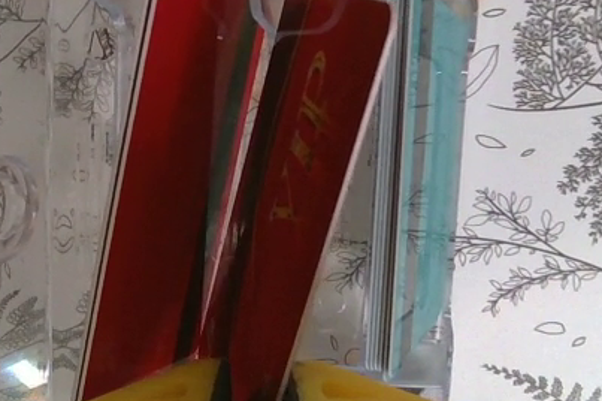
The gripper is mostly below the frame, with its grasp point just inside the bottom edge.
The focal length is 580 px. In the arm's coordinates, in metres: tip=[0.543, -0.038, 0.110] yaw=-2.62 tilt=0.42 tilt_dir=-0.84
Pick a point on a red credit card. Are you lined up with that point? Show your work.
Red credit card: at (308, 174)
Going straight down, the gripper lands at: (256, 386)
Error right in the picture: about 0.009 m
Error up in the picture: about 0.035 m
Picture right, in the arm's axes = (cos(yaw), sin(yaw)) = (cos(-2.62), sin(-2.62)) = (-0.867, -0.498)
Picture up, in the arm's axes = (-sin(yaw), cos(yaw)) = (0.498, -0.867)
Move = error right * picture right + error up * picture up = 0.009 * (-0.867, -0.498) + 0.035 * (0.498, -0.867) = (0.010, -0.035) m
Target = tip + move = (0.543, -0.038) + (0.010, -0.035) = (0.553, -0.073) m
Distance to move = sqrt(0.010^2 + (-0.035)^2) = 0.036 m
Lined up (within 0.02 m)? 0.036 >= 0.02, so no
